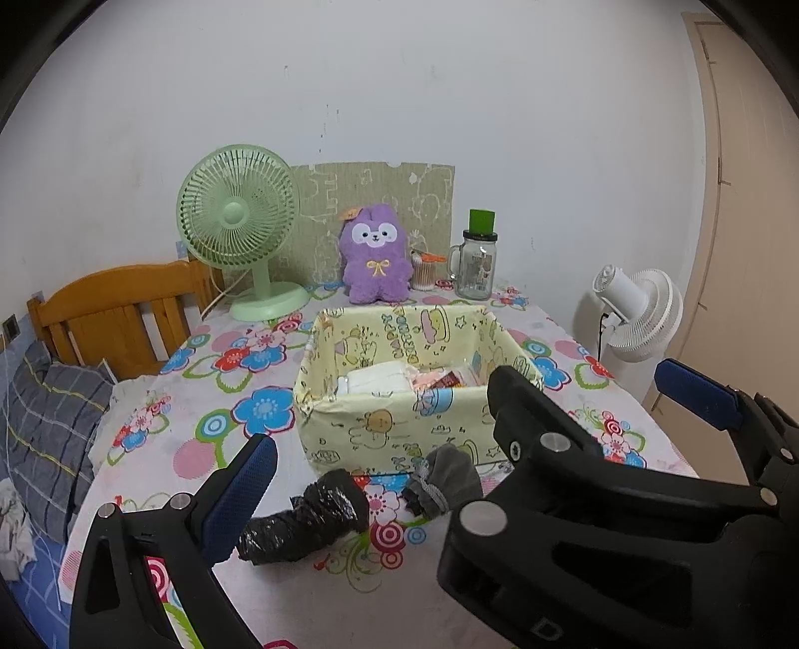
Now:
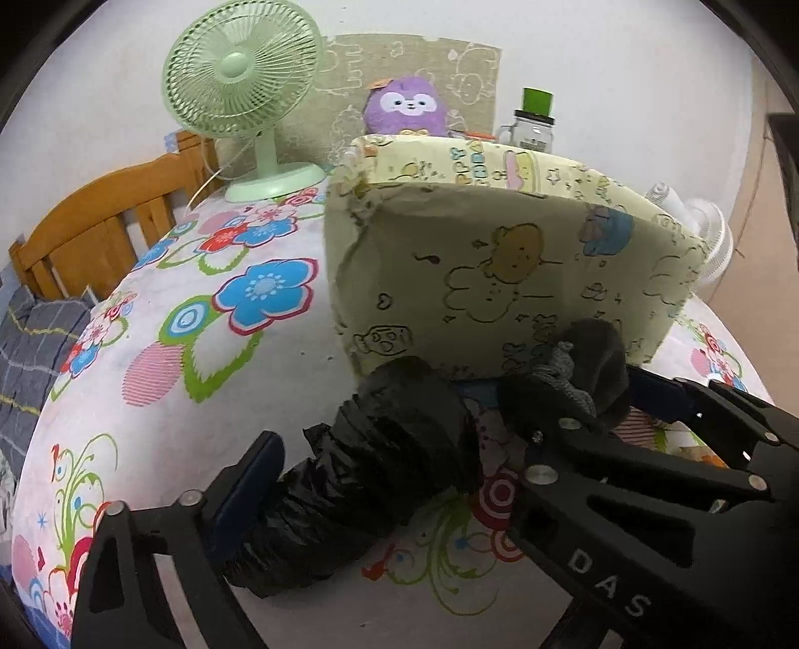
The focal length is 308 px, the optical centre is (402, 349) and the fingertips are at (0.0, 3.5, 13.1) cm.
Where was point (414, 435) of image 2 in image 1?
[338, 506]
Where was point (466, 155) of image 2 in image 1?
[393, 318]
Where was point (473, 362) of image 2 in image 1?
[377, 466]
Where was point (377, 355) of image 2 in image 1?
[324, 463]
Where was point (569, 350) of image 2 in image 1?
[425, 464]
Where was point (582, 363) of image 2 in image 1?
[436, 470]
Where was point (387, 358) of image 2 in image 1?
[329, 465]
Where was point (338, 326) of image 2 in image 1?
[304, 448]
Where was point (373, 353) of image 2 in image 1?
[322, 461]
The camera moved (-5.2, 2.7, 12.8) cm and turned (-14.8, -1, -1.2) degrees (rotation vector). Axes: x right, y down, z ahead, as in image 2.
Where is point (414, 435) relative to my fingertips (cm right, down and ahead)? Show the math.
Same point in image 1: (338, 506)
Lens distortion: too large to triangulate
Depth ≈ 9.5 cm
Right of the camera = (x - centre x) × depth / focal length = (414 - 402) × 9.5 / 308 = 0.4 cm
Down from the camera = (y - centre y) × depth / focal length = (435 - 349) × 9.5 / 308 = 2.7 cm
From the fingertips = (right, down, depth) - fingertips = (0.4, 2.7, 9.5) - (0.0, 3.5, 13.1) = (0.4, -0.8, -3.6) cm
If I closed now, would that point be between the fingertips? maybe
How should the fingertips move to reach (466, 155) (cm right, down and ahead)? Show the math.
Same point in image 1: (393, 318)
Lens distortion: too large to triangulate
Depth ≈ 19.7 cm
Right of the camera ≈ 4.9 cm
Down from the camera ≈ -14.8 cm
From the fingertips = (right, down, depth) - fingertips = (4.9, -14.8, 19.7) - (0.0, 3.5, 13.1) = (4.9, -18.3, 6.6) cm
If I closed now, would that point be between the fingertips? no
